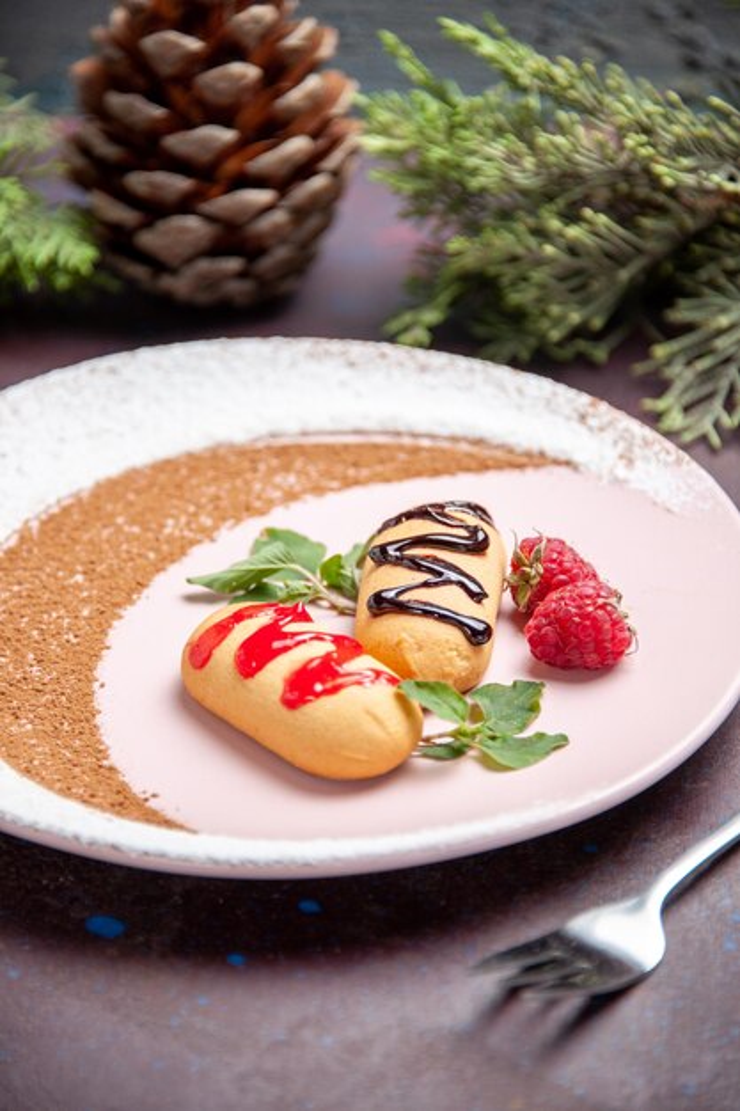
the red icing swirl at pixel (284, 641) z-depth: 20.7 inches
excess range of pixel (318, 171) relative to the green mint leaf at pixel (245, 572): 5.5 inches
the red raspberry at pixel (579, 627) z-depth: 20.8 inches
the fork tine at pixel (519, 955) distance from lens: 18.1 inches
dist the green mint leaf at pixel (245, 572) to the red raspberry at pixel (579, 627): 3.6 inches
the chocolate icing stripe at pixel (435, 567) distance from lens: 21.6 inches
